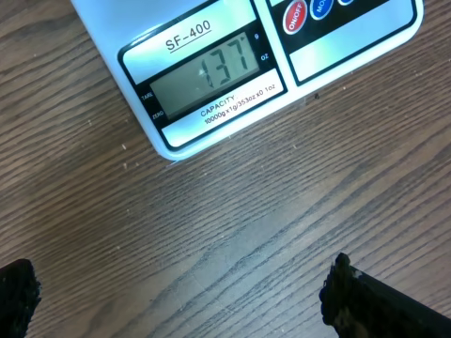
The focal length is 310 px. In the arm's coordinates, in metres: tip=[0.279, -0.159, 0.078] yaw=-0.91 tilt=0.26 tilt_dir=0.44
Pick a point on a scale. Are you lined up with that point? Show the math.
Scale: pixel (214, 61)
Going straight down, the gripper lands at: (176, 197)
Offset right in the picture ≈ 0.017 m
Offset up in the picture ≈ 0.074 m
Picture right, in the arm's axes = (cos(yaw), sin(yaw)) = (cos(-0.91), sin(-0.91)) = (0.614, -0.790)
Picture up, in the arm's axes = (-sin(yaw), cos(yaw)) = (0.790, 0.614)
Move = offset right * picture right + offset up * picture up = 0.017 * (0.614, -0.790) + 0.074 * (0.790, 0.614) = (0.069, 0.032) m
Target = tip + move = (0.279, -0.159) + (0.069, 0.032) = (0.348, -0.127) m
Distance to move = sqrt(0.069^2 + 0.032^2) = 0.076 m
Lined up (within 0.02 m)? 0.076 >= 0.02, so no
